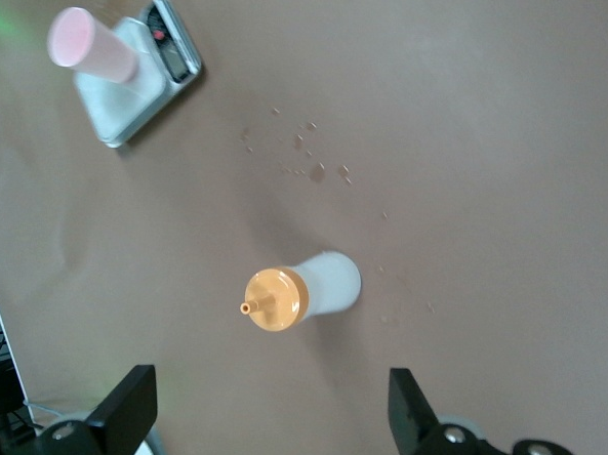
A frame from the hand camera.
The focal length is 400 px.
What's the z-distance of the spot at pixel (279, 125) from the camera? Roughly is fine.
Roughly 20 inches from the viewpoint.
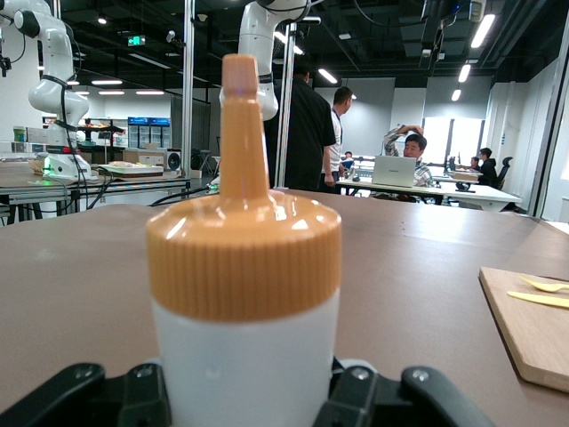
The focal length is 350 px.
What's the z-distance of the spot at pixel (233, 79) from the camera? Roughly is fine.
Roughly 3 inches from the viewpoint.
